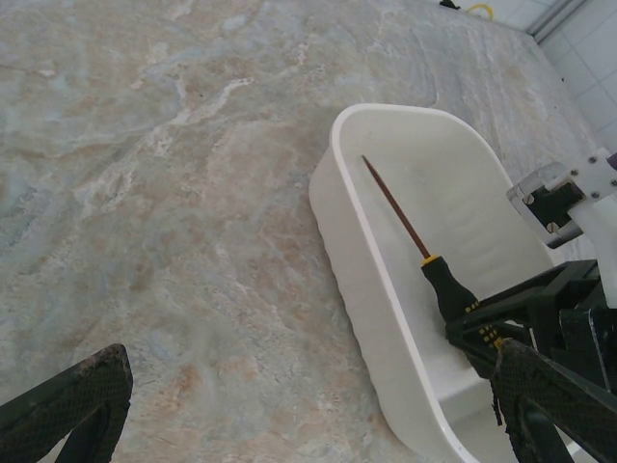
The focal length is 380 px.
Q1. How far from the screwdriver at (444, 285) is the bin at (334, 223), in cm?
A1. 9.4 centimetres.

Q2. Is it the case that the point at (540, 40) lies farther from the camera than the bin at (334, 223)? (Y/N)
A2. Y.

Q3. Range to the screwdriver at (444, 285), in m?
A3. 0.270 metres.

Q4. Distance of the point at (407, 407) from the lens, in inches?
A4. 8.0 inches.

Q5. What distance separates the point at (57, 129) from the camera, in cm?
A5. 23.3 centimetres.

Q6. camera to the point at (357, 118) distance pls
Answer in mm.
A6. 265 millimetres.

